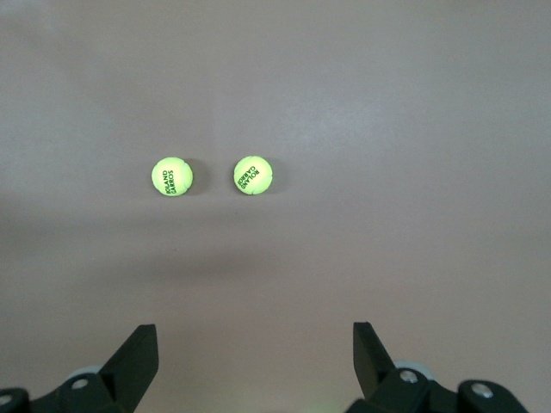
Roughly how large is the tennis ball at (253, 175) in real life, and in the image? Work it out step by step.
Physical size ≈ 6.5 cm
Edge pixels: (253, 156), (253, 194)
Size in pixels = 194 - 156 = 38 px
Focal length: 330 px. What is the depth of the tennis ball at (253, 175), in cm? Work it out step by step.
Distance = focal length · physical size / size in pixels = 330 · 6.5 / 38 = 56.4 cm
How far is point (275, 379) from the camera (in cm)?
69.1
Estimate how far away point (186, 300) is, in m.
0.662
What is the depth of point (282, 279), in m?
0.658
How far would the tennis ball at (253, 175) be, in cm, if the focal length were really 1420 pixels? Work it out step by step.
Distance = focal length · physical size / size in pixels = 1420 · 6.5 / 38 = 242.9 cm
